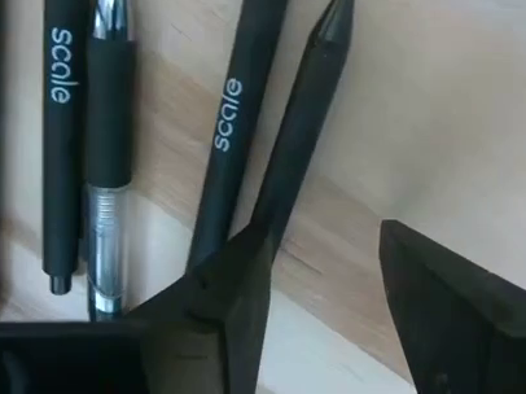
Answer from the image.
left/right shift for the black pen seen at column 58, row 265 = Left: 77 mm
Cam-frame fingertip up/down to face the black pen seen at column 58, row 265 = Down
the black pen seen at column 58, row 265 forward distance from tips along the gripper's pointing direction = 8 mm
